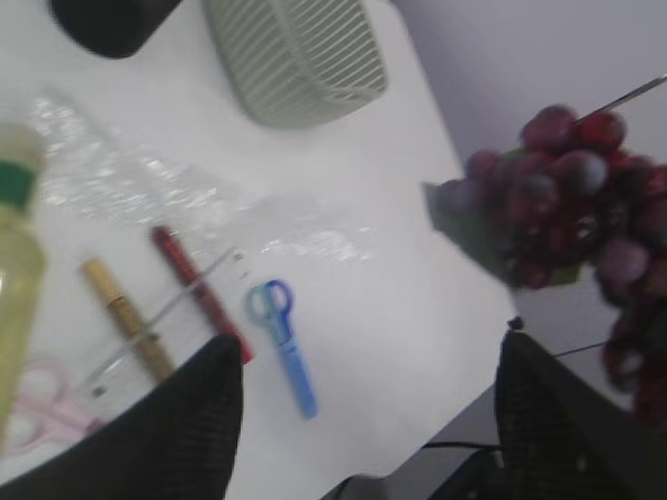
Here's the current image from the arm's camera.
- Which direction should the gripper move sideways to give the bottle at 20,144 a wide berth?
- right
- Looking at this image, would you say the gripper sits to the right of the pink scissors at 48,417? Return a boolean.
- true
- To get the pink scissors at 48,417 to the bottle at 20,144, which way does it have to go in the frame: down or up?
- up
